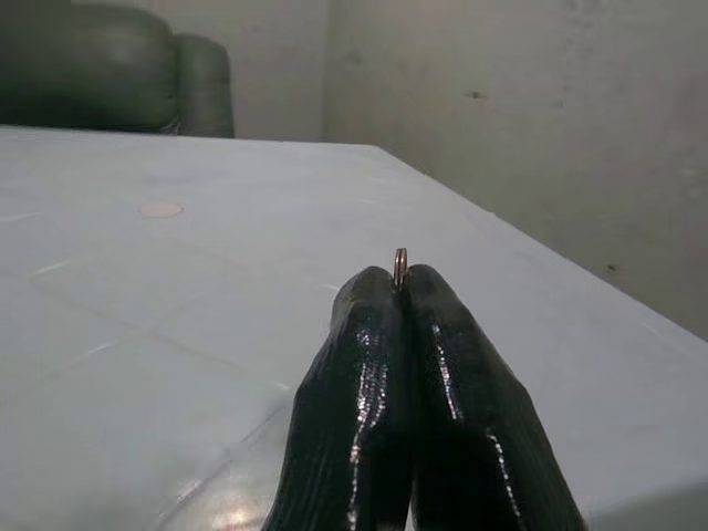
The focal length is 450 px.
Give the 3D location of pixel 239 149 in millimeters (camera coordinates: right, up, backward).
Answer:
(-213, 208, -840)

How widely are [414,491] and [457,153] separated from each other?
0.92 metres

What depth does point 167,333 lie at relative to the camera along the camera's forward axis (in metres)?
0.28

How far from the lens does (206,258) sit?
373 millimetres

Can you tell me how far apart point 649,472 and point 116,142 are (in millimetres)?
926

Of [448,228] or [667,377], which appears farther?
[448,228]

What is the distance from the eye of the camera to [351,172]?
76.5 cm

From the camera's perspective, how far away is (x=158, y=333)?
0.27m

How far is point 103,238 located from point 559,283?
1.317 ft

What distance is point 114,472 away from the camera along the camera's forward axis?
7.39 inches

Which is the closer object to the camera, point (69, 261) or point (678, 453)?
point (678, 453)

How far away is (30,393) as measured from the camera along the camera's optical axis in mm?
221

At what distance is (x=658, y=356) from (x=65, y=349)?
1.230ft

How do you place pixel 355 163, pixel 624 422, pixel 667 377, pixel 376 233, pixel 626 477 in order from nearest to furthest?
pixel 626 477 < pixel 624 422 < pixel 667 377 < pixel 376 233 < pixel 355 163

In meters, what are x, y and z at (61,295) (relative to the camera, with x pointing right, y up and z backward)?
(-0.196, -0.023, -0.300)

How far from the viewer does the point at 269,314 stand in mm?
304

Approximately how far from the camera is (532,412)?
65 mm
